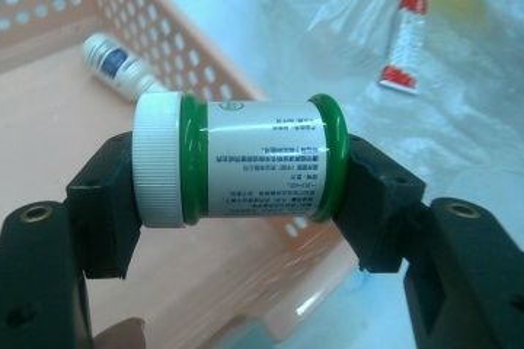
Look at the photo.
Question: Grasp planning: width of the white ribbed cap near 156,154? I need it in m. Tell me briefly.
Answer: The white ribbed cap near 156,154 measures 0.013 m across.

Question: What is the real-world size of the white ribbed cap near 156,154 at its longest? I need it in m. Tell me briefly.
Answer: The object referred to as the white ribbed cap near 156,154 is roughly 0.040 m long.

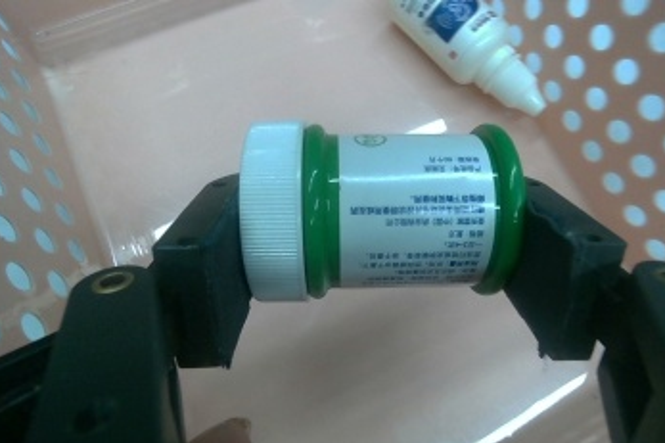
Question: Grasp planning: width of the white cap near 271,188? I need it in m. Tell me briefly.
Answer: The white cap near 271,188 measures 0.013 m across.

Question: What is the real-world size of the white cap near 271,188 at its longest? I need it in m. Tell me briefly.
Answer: The object referred to as the white cap near 271,188 is roughly 0.040 m long.

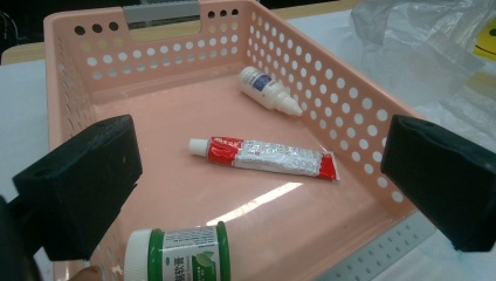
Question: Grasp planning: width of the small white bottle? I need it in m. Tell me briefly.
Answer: The small white bottle measures 0.028 m across.

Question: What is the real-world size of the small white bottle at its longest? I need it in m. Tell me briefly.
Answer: The object referred to as the small white bottle is roughly 0.082 m long.

